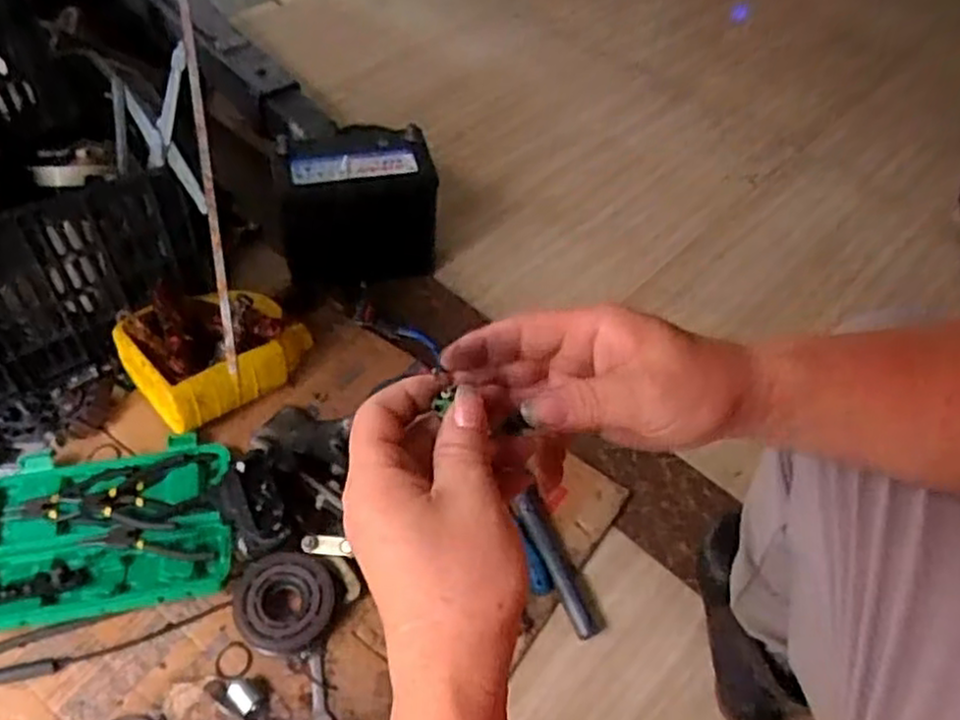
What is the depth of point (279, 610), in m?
0.797
